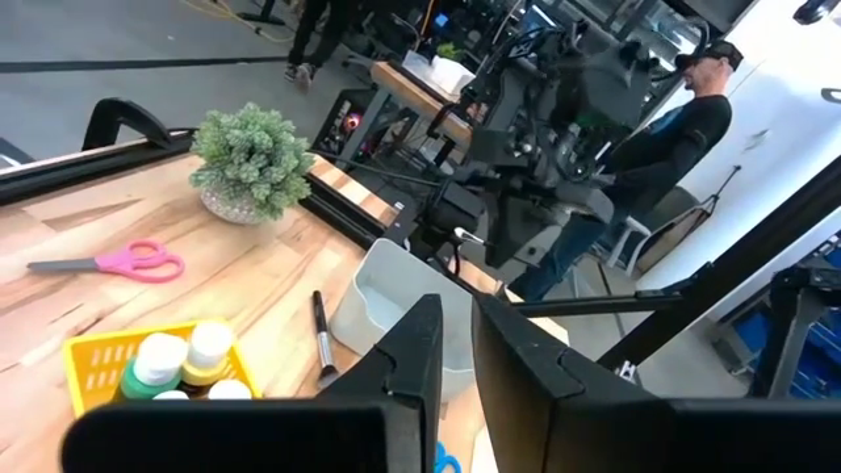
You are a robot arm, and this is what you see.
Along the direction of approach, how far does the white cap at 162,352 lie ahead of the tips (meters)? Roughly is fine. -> 0.13 m
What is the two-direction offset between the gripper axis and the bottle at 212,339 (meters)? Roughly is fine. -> 0.16 m to the left and 0.11 m down
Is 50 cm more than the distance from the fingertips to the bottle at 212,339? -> yep
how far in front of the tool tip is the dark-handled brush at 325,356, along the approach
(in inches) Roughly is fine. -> 12 in
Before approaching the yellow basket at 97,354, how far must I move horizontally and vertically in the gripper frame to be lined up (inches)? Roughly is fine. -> 10 in to the left and 5 in down
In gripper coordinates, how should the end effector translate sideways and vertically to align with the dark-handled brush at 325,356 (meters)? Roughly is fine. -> 0.12 m to the left and 0.22 m down
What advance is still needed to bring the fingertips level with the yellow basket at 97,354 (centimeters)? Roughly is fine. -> 16 cm
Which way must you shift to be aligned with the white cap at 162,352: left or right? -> left
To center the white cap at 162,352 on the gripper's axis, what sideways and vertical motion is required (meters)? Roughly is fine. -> 0.18 m to the left and 0.10 m down
